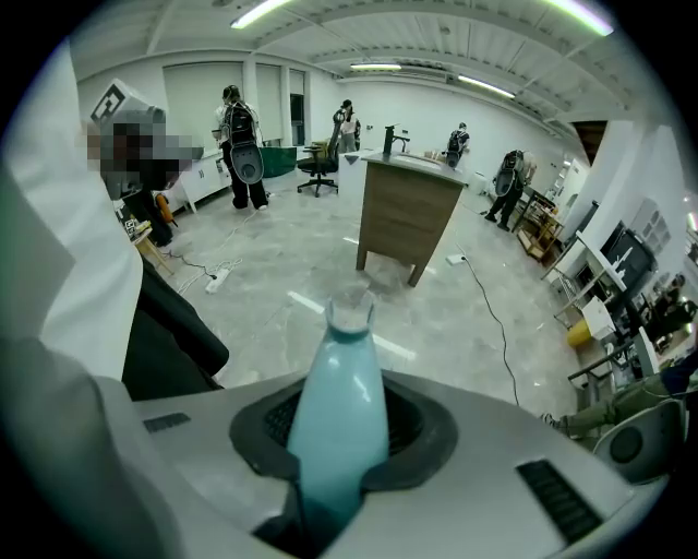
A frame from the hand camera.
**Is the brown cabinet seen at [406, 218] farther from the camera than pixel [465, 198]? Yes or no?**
No

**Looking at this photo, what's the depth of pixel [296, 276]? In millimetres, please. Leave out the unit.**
1136

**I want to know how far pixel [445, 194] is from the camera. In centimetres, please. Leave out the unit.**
62.9

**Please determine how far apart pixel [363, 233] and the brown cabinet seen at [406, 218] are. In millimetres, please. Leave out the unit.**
267

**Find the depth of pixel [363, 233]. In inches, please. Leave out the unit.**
37.7

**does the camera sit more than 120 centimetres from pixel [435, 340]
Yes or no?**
No

